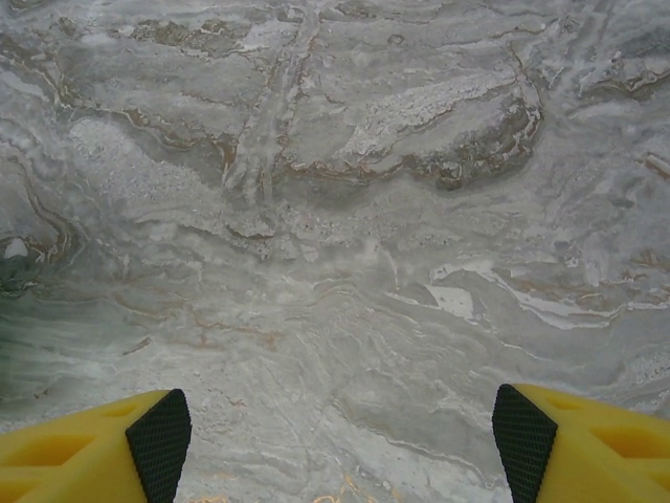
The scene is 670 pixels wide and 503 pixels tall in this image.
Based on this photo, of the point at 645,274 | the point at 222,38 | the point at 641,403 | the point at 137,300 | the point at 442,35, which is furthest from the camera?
the point at 222,38

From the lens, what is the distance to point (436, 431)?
0.269 meters

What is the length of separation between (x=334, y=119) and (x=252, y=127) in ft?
0.234

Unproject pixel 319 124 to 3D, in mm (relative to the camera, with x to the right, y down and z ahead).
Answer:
(-14, -108, 346)

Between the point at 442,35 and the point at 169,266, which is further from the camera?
the point at 442,35

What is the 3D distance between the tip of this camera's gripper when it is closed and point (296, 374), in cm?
20.5

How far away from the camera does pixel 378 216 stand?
0.316 m

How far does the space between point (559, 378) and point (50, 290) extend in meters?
0.391

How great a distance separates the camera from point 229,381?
0.965 feet

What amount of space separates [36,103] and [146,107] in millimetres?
117

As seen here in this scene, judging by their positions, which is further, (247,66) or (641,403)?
(247,66)

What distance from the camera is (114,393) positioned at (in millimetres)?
302

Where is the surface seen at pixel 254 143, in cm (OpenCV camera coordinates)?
(-7.0, -9.3, 34.9)

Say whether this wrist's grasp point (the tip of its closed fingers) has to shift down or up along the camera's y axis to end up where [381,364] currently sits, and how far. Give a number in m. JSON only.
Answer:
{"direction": "down", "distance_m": 0.043}

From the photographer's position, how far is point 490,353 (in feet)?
0.912

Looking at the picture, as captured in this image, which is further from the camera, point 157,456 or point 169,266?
point 169,266

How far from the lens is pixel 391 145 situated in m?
0.333

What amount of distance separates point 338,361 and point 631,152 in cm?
26.9

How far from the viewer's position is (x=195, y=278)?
320mm

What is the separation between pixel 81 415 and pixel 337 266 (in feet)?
0.779

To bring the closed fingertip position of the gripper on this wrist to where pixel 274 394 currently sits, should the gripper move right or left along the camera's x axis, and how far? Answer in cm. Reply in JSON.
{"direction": "left", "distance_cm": 4.5}

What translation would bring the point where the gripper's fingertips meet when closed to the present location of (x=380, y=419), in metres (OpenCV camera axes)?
(0.029, 0.078, 0.182)

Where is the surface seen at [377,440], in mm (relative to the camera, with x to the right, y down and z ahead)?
(27, 126, 271)

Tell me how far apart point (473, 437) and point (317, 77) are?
31.0cm

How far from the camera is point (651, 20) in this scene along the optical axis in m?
0.336

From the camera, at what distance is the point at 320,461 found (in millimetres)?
272

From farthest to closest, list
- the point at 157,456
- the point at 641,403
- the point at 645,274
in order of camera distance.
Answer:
the point at 645,274, the point at 641,403, the point at 157,456
